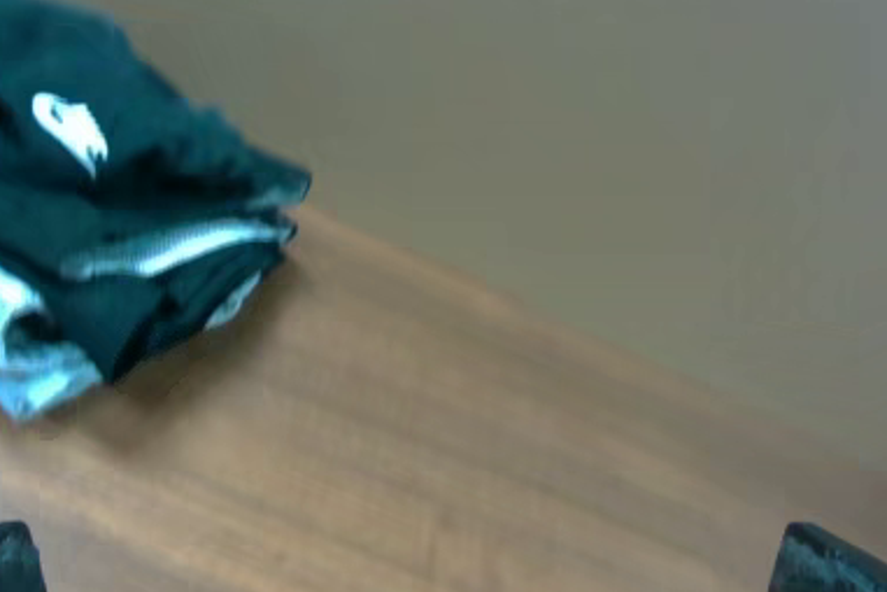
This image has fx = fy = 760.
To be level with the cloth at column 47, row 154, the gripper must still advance 28.0 centimetres.
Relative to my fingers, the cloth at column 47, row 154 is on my left.
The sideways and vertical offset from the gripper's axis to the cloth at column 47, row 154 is 17.5 centimetres left and 2.6 centimetres down.
